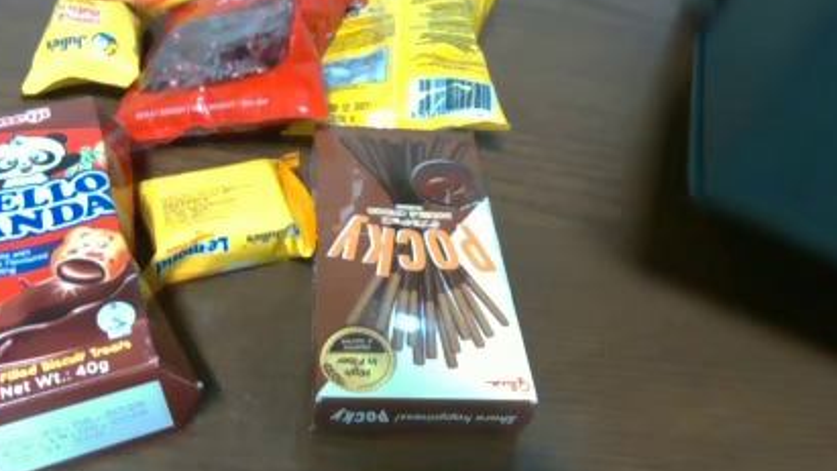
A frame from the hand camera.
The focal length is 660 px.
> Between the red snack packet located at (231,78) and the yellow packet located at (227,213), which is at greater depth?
the red snack packet
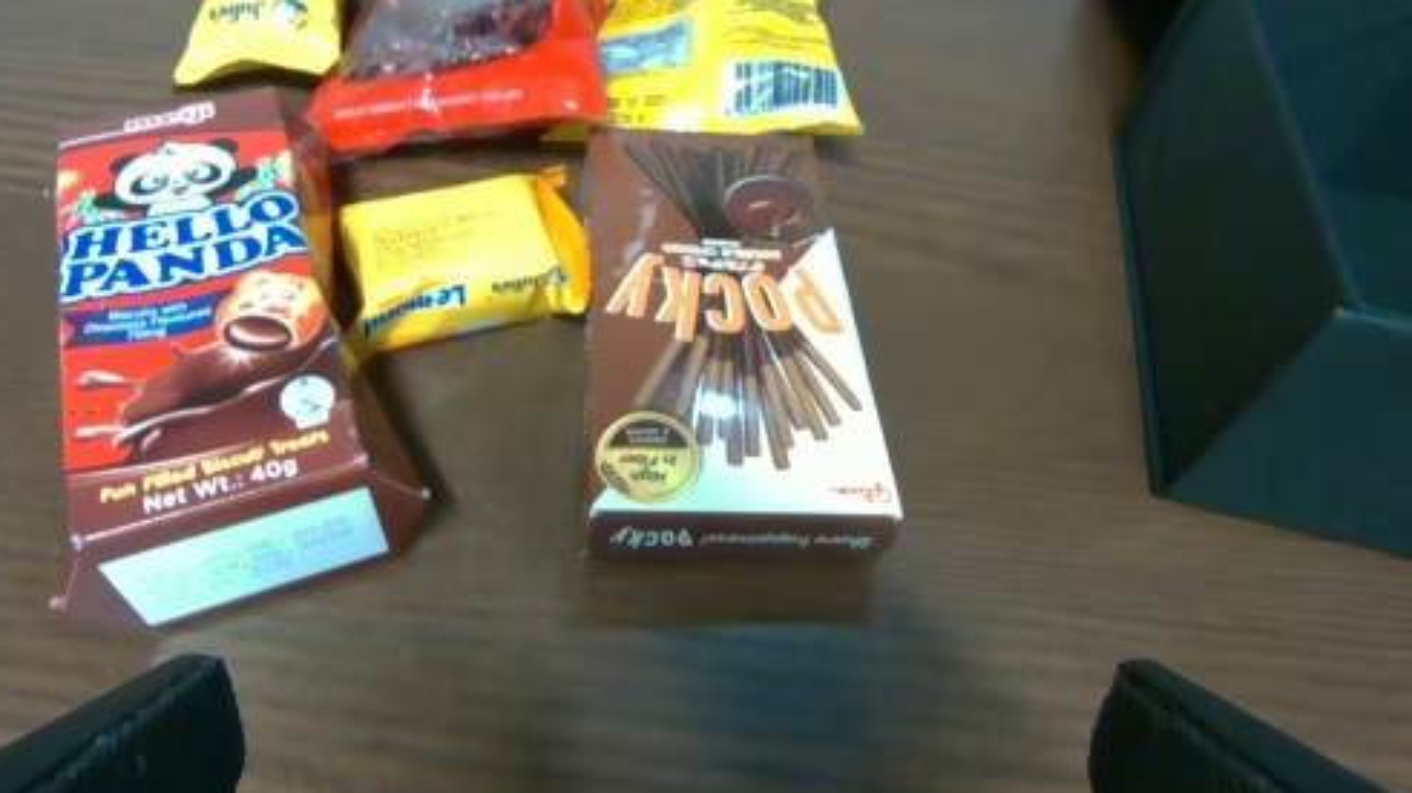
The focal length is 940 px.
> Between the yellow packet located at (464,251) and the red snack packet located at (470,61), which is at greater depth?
the red snack packet
